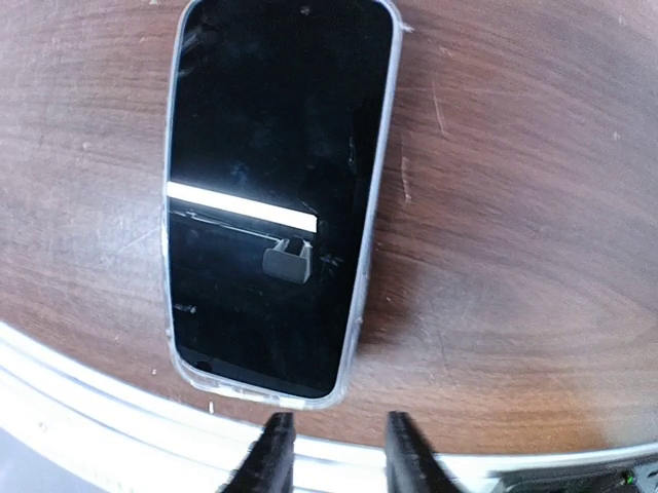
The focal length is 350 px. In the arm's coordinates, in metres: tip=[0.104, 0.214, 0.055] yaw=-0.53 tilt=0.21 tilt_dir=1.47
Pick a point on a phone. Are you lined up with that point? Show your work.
Phone: pixel (282, 89)
Going straight down, the gripper lands at: (347, 370)
Gap right in the image: about -0.018 m
Gap up in the image: about 0.098 m
Image right, in the arm's axes = (cos(yaw), sin(yaw)) = (cos(-0.53), sin(-0.53)) = (0.863, -0.506)
Image up, in the arm's axes = (-sin(yaw), cos(yaw)) = (0.506, 0.863)
Move = gap right * image right + gap up * image up = -0.018 * (0.863, -0.506) + 0.098 * (0.506, 0.863) = (0.034, 0.094) m
Goal = tip + move = (0.104, 0.214) + (0.034, 0.094) = (0.138, 0.308) m
Length of the move = sqrt(0.034^2 + 0.094^2) = 0.100 m
Lined up (within 0.02 m)? 0.100 >= 0.02, so no
